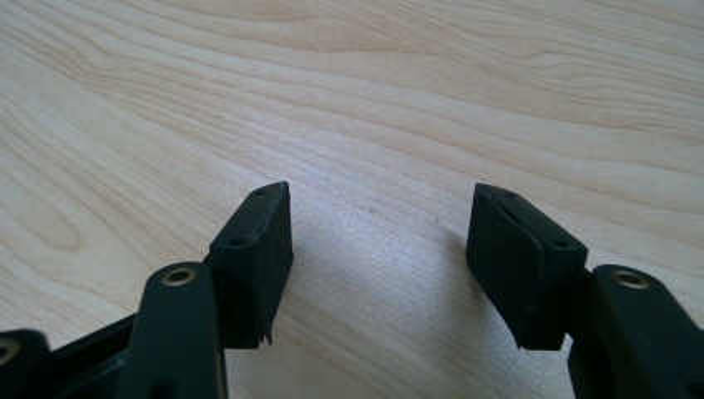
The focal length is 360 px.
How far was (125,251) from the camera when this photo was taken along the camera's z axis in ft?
0.354

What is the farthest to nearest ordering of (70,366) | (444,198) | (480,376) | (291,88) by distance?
(291,88) → (444,198) → (480,376) → (70,366)

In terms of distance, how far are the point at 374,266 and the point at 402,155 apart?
0.042m

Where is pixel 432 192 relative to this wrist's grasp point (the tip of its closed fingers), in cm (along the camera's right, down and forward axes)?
(1.8, -0.9, 0.6)

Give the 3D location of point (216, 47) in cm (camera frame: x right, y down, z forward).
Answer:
(-5.8, -6.5, 15.3)

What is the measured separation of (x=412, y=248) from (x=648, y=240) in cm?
7.3

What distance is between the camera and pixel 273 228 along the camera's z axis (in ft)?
0.254

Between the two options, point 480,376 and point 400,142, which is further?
point 400,142

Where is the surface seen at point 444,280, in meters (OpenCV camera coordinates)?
(0.027, 0.023, 0.104)

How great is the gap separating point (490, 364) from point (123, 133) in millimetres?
141

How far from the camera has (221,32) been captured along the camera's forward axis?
0.158m

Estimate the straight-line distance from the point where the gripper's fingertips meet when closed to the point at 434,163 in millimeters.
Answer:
29

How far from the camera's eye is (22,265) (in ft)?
0.348

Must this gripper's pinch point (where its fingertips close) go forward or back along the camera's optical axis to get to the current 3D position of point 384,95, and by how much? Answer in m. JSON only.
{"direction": "forward", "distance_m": 0.027}

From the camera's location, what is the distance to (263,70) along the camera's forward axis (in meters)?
0.146

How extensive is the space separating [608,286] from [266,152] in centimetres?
10.3

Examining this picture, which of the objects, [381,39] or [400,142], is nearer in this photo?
[400,142]

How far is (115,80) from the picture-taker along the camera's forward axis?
144mm

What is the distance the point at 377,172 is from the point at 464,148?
0.032 m

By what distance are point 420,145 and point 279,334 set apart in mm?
77

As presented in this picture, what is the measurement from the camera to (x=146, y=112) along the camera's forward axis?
0.445 ft

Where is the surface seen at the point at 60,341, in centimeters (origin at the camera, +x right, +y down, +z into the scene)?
(-7.7, 3.8, 9.5)

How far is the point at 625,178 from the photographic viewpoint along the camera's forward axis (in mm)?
121

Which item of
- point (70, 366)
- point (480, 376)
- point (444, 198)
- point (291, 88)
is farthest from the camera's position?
point (291, 88)

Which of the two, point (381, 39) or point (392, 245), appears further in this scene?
point (381, 39)

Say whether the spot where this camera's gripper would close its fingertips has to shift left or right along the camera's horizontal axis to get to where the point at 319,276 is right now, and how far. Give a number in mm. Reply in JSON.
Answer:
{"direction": "left", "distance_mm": 18}

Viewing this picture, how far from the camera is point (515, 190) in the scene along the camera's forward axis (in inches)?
4.67
